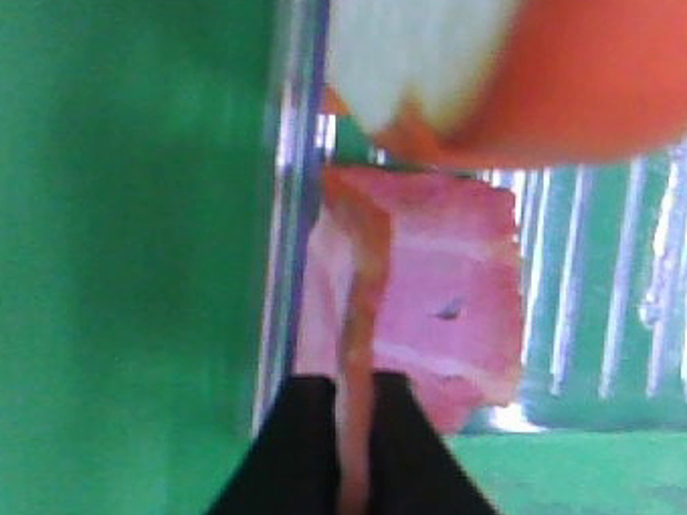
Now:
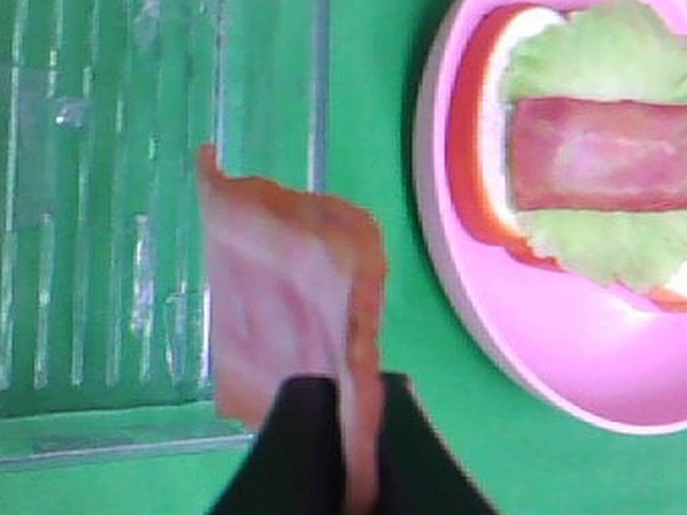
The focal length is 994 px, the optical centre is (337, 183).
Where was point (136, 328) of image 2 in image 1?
[647, 314]
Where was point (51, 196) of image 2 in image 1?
hidden
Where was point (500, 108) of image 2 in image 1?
out of view
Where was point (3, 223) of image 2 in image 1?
hidden
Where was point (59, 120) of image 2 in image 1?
out of view
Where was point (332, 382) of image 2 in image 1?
on the gripper
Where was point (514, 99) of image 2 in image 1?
out of view
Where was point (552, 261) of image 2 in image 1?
out of view
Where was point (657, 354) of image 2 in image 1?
out of view
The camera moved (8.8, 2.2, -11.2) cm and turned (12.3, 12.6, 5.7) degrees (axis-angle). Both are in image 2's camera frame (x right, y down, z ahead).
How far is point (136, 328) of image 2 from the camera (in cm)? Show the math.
Match in image 1: (647, 314)
Lens distortion: small
Corrected for the turn = (647, 314) rotated by (-12.3, -12.6, -5.7) degrees = (450, 509)
Parallax in x = 450 - 136 = 314 px
Pixels from centre = 450 - 337 = 113 px
Depth = (focal length * move right - pixels from centre * move ahead) / parallax = (994 * 8.8 - 113 * (-11.2)) / 314 = (8747.2 - (-1265.6)) / 314 = 10012.8 / 314 = 31.9 cm
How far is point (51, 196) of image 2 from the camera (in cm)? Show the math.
Match in image 1: hidden, so can't triangulate
Estimated depth ≈ 30.9 cm
